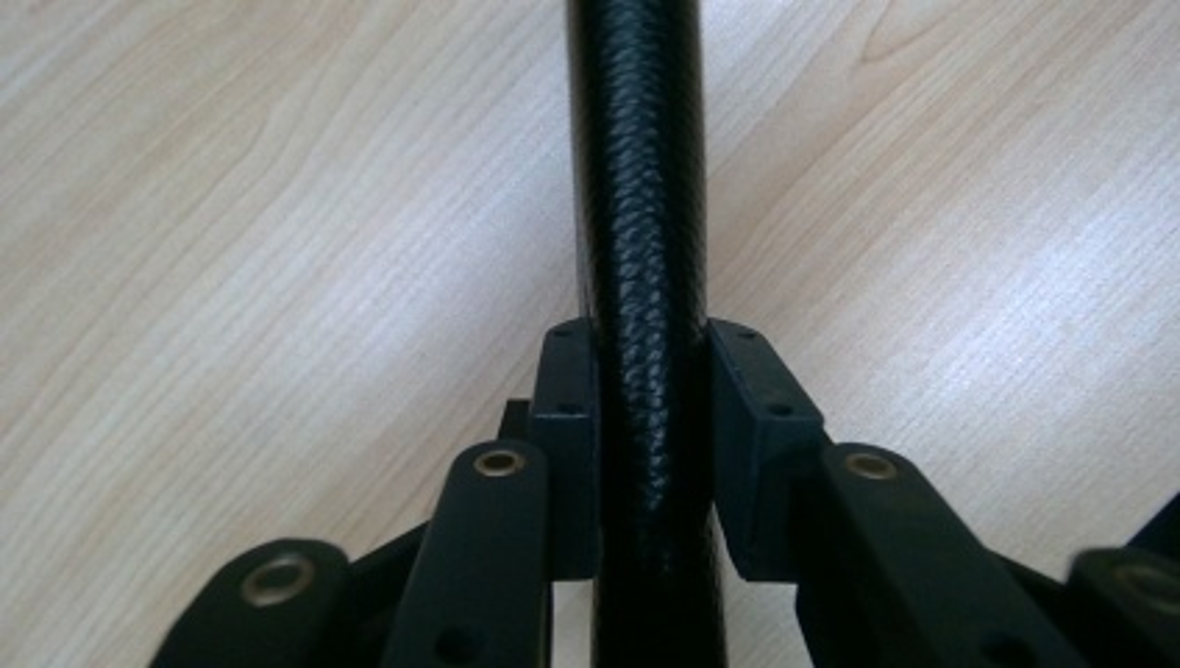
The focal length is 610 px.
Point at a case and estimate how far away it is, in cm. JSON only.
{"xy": [635, 168], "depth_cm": 9.5}
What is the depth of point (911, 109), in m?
0.175
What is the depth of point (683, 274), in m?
0.095
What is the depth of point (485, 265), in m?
0.186
